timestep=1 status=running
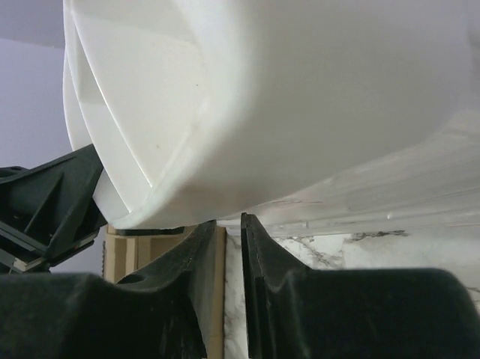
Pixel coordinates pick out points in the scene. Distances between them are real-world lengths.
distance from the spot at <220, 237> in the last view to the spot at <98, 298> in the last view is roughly 22.1 inches
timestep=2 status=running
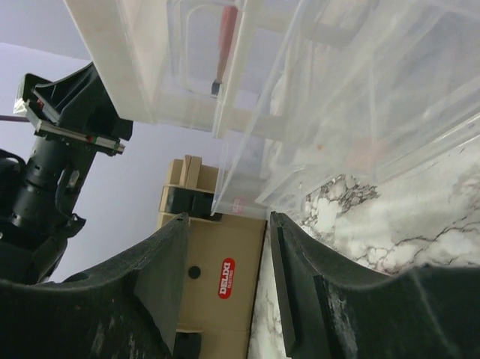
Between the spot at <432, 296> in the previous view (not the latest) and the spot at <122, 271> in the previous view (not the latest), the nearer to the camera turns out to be the spot at <432, 296> in the previous view (not the latest).
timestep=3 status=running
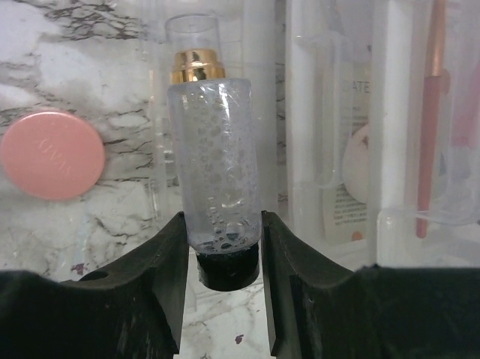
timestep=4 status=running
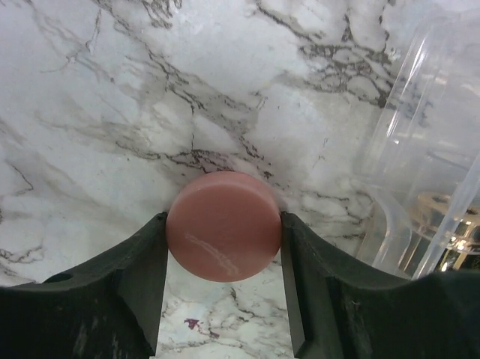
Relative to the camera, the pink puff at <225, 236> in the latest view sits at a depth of 5.3 inches.
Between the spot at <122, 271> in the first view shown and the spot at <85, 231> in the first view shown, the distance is 11.1 inches.
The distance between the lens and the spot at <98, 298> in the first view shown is 1.3 inches.
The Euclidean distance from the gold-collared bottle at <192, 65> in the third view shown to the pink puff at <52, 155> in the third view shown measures 4.0 inches.
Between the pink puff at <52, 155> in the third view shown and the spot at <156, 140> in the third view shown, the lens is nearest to the pink puff at <52, 155> in the third view shown.
